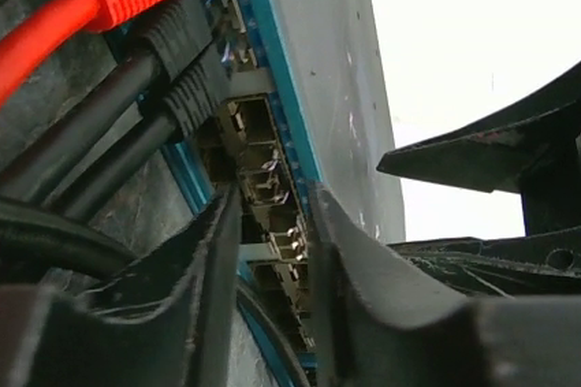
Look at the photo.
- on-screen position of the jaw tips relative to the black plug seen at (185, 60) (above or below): Below.
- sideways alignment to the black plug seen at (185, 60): Left 1.7cm.
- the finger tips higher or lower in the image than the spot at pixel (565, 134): Lower.
